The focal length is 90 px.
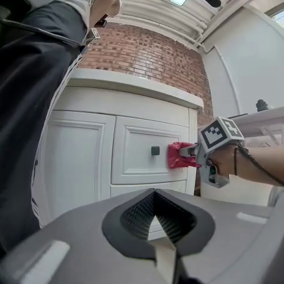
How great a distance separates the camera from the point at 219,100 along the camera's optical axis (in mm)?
967

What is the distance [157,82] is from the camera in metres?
0.31

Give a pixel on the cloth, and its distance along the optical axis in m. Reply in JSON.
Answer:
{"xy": [178, 155], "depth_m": 0.309}

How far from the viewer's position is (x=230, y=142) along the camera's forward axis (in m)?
0.14

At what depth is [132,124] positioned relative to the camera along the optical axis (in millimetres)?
313

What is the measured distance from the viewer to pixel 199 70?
1.07 meters

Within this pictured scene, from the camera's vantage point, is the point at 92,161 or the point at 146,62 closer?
the point at 92,161

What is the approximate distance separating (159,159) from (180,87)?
103.6 cm

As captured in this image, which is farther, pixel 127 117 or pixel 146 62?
pixel 146 62

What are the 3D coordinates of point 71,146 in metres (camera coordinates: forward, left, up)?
(0.266, 0.228, -0.013)

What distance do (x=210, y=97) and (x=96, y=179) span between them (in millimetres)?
1588

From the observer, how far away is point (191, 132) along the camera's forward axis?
365 mm

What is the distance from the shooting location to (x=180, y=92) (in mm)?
327

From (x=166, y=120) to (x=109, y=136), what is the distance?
0.22m

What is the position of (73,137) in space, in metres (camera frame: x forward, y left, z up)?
(0.269, 0.225, 0.014)

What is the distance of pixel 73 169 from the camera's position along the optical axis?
10.26 inches

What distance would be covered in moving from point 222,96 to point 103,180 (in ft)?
5.16

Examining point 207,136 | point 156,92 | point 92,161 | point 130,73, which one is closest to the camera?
point 207,136
